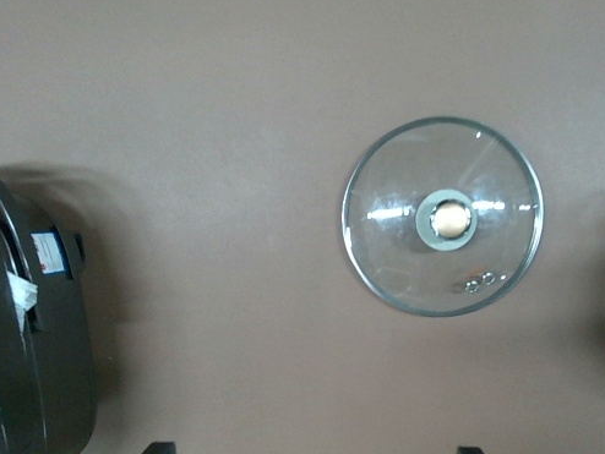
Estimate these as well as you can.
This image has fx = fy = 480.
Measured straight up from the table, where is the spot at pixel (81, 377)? 0.073m
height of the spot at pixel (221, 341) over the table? 0.000m
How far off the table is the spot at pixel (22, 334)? 0.156m
